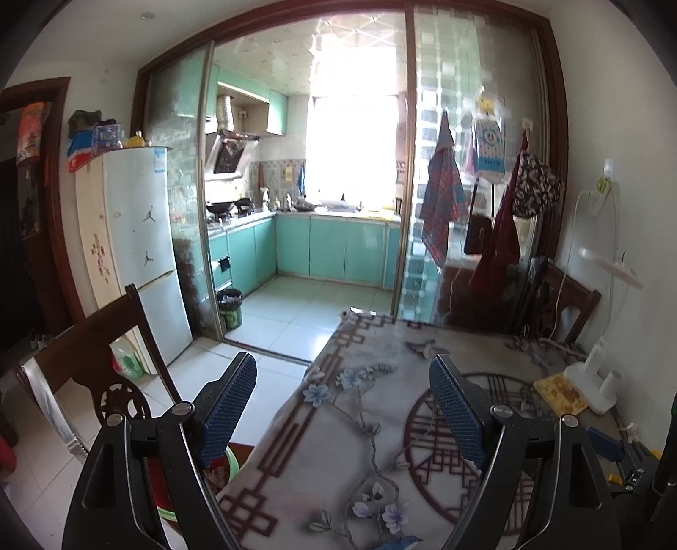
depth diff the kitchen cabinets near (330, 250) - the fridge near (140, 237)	5.5 feet.
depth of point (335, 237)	9.2 feet.
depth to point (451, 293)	4.0 feet.
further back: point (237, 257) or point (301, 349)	Point (237, 257).
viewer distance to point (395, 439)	1.4 feet.
